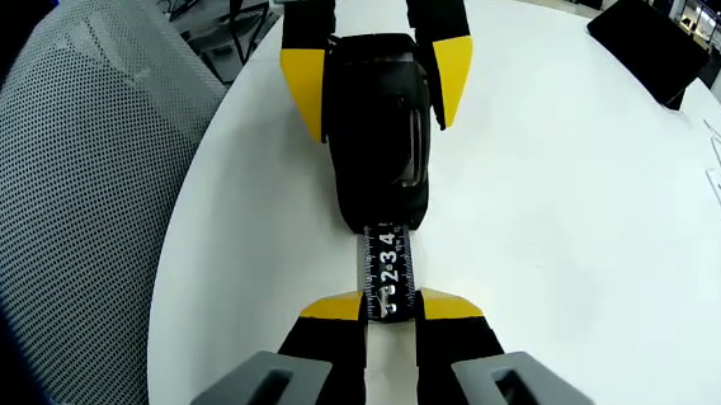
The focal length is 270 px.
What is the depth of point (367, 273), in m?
0.12
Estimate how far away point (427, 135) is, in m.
0.11
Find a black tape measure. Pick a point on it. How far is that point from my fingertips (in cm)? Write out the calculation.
Where the fingertips would meet: pixel (391, 289), depth ≈ 12.5 cm
Black tape measure: pixel (386, 241), depth ≈ 13.1 cm
Forward = object depth - fingertip depth = 13.1 - 12.5 = 0.6 cm
Right of the fingertips ≈ -0.3 cm
Down from the fingertips ≈ -2.4 cm
Total distance = √(forward² + right² + down²) = √(0.6² + (-0.3)² + (-2.4)²) = 2.5 cm
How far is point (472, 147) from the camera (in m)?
0.18
